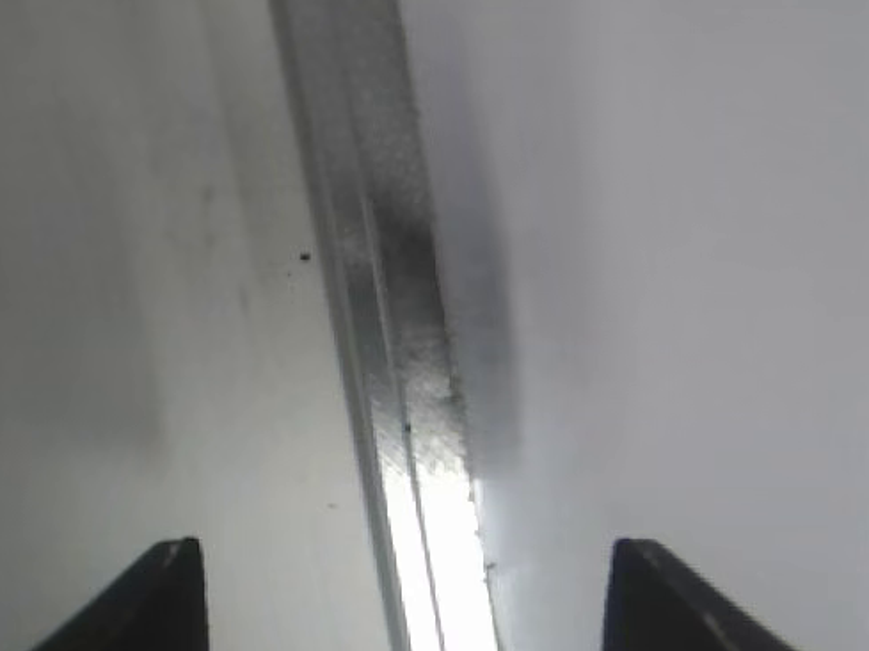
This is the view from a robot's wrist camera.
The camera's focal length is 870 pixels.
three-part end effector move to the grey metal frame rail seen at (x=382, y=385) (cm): 0.1 to the left, 1.1 up and 5.3 forward
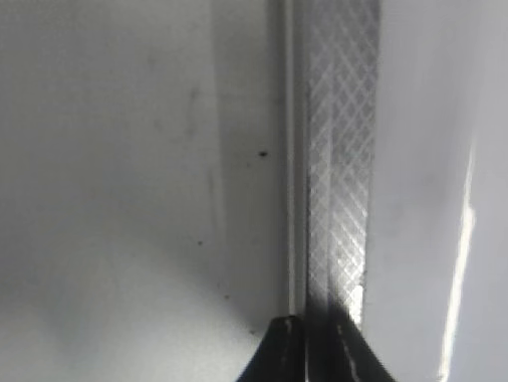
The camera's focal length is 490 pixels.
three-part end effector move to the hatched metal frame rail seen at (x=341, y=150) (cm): 0.8 to the right, 4.9 up and 0.8 forward
